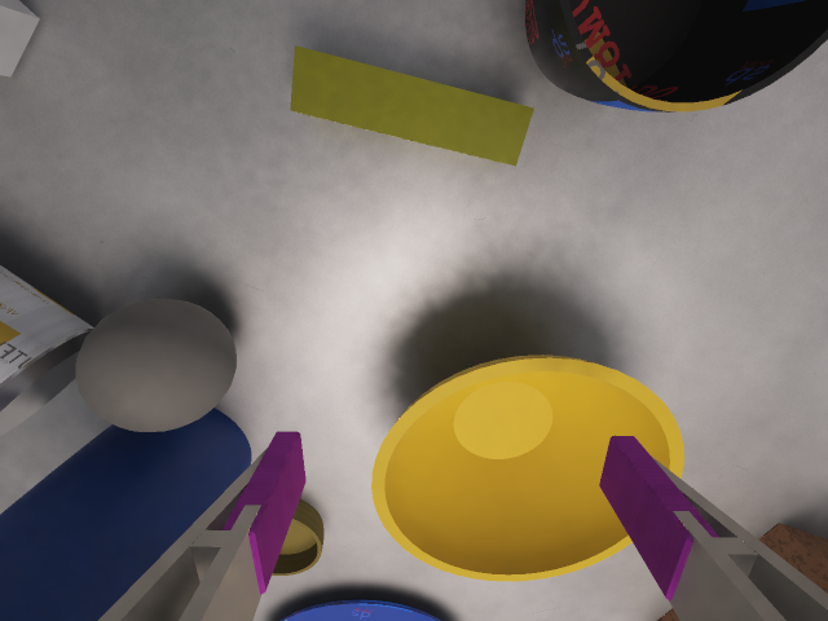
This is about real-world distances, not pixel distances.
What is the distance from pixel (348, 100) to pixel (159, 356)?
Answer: approximately 9.9 centimeters
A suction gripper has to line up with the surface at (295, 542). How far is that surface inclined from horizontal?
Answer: approximately 0°
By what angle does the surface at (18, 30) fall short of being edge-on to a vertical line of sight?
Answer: approximately 0°
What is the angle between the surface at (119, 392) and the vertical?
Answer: approximately 79°
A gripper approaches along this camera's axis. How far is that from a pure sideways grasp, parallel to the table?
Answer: approximately 66°
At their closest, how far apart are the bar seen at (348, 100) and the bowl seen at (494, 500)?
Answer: approximately 6.1 centimeters
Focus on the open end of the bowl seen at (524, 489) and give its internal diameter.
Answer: approximately 10.7 centimeters
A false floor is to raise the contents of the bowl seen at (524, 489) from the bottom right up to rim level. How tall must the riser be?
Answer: approximately 3.7 centimeters
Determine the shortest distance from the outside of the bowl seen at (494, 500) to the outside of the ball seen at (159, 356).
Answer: approximately 6.2 centimeters
